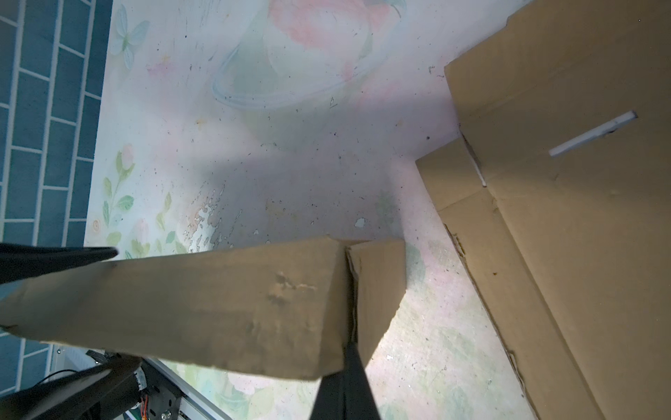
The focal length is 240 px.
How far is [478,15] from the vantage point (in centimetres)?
22.1

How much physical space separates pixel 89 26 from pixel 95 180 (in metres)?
0.285

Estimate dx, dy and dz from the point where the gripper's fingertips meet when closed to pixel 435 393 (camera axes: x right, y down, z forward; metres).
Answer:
(0.095, 0.111, 0.142)

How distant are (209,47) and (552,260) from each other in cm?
48.7

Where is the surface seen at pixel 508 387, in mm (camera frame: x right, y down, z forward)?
(150, 141, 213)

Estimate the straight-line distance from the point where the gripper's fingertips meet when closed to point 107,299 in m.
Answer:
0.141

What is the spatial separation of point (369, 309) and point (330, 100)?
239 millimetres

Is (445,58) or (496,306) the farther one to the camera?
(445,58)

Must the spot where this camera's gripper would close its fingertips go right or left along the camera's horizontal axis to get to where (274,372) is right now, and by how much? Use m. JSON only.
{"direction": "left", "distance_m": 0.021}

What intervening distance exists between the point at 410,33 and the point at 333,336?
28.1 centimetres

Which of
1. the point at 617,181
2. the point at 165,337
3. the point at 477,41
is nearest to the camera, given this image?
the point at 165,337

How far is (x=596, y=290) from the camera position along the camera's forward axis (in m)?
0.188

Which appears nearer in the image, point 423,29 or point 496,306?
point 496,306

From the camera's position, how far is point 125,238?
434 millimetres

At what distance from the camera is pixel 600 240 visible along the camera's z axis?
18.7 cm

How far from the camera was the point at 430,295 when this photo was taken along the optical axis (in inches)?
9.34

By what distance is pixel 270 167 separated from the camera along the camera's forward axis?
0.310 metres

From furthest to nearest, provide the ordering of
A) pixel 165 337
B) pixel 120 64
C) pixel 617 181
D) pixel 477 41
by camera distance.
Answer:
pixel 120 64, pixel 477 41, pixel 617 181, pixel 165 337

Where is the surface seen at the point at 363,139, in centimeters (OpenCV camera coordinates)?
(2.6, -8.3, 26.3)

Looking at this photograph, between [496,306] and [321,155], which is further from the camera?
[321,155]

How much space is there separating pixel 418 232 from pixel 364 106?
0.464 ft

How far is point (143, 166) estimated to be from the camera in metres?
0.414

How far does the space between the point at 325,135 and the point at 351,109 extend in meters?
0.040

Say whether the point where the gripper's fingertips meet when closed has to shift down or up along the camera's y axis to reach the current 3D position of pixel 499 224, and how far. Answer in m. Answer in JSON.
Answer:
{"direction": "up", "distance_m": 0.047}

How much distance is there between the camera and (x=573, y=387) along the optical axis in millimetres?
194

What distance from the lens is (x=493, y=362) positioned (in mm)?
217

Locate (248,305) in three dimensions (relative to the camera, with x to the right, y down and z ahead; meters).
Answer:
(-0.037, 0.032, 0.096)
